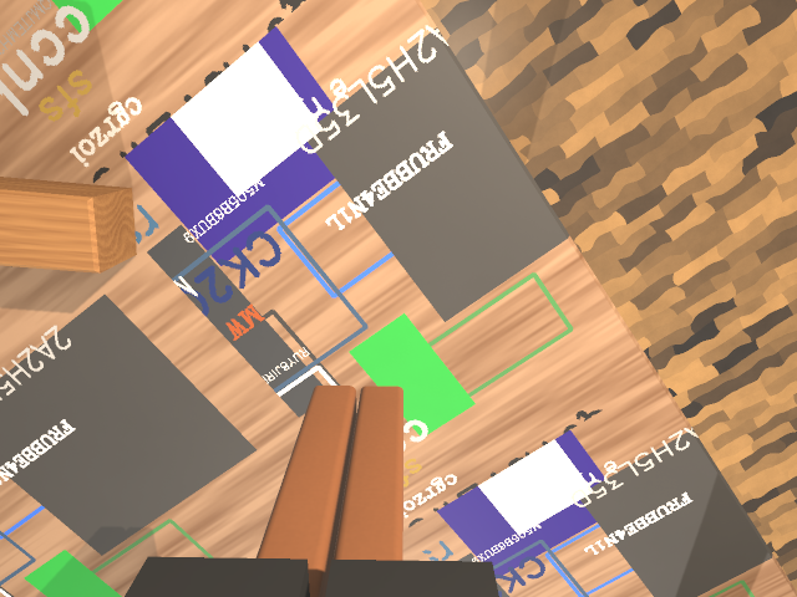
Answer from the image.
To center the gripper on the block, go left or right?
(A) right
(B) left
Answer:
B
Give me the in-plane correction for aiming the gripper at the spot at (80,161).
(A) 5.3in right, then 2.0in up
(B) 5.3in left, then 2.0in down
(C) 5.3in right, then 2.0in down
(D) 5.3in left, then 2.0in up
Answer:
D
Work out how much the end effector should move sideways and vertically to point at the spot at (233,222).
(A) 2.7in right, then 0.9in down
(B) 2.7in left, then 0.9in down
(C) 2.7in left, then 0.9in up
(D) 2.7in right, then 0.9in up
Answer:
C
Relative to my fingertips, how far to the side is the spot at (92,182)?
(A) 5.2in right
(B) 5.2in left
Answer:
B
